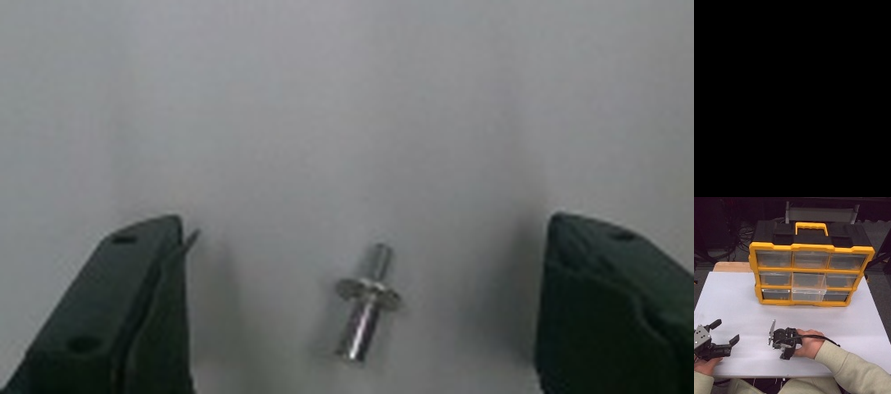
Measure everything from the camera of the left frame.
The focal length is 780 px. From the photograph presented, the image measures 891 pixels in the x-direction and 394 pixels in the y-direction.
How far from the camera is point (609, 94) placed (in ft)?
0.355

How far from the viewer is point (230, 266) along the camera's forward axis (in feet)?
0.352

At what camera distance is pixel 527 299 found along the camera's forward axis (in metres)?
0.110

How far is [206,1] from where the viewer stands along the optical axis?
0.343ft

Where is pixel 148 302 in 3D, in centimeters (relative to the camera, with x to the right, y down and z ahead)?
(-1.9, 1.0, 7.3)

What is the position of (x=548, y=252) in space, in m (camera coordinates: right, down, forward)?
(0.023, 0.006, 0.091)

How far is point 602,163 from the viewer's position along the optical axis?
0.109 meters

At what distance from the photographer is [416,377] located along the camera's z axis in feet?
0.360

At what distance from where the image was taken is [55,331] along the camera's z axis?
2.53 inches

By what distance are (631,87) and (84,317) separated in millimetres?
78

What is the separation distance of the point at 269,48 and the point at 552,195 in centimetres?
4.3

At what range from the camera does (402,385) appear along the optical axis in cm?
11.0

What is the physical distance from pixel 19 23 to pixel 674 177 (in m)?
0.092

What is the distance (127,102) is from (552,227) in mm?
58

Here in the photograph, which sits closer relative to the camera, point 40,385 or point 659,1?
point 40,385

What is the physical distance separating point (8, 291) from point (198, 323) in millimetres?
27

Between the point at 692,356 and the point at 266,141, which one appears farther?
the point at 266,141

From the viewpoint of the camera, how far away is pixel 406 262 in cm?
10.8

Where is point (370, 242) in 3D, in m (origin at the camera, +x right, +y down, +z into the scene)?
(0.003, 0.006, 0.108)

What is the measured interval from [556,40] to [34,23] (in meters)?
0.071
